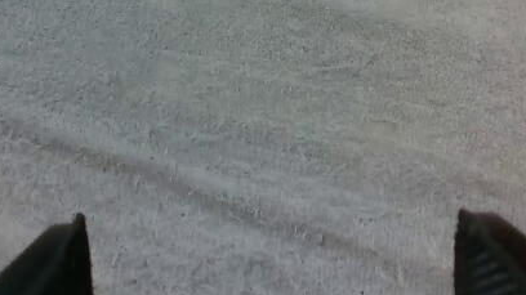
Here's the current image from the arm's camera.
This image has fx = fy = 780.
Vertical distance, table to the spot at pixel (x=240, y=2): 0 millimetres.
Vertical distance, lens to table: 324 millimetres.
